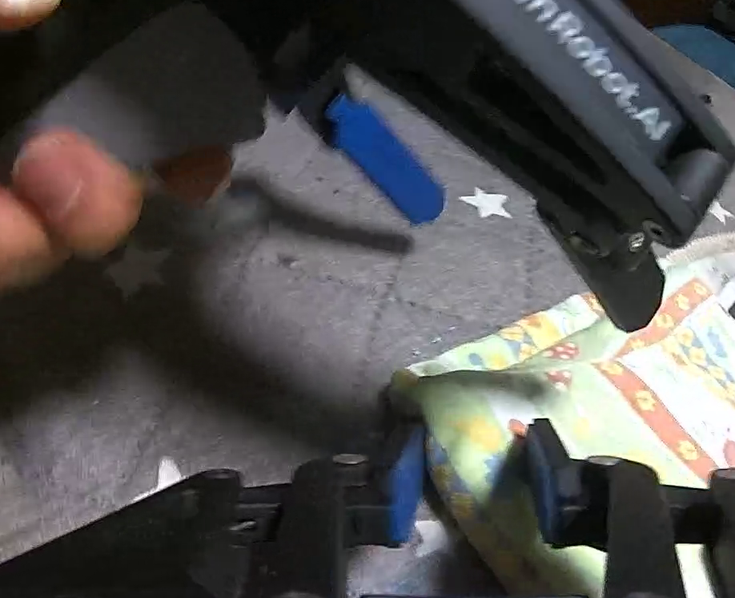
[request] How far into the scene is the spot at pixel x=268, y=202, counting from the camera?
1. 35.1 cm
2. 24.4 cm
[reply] 2. 24.4 cm
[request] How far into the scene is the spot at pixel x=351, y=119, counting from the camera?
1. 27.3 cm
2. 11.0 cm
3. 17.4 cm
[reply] 3. 17.4 cm
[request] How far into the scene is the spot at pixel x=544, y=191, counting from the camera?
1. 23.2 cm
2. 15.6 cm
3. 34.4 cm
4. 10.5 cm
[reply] 4. 10.5 cm
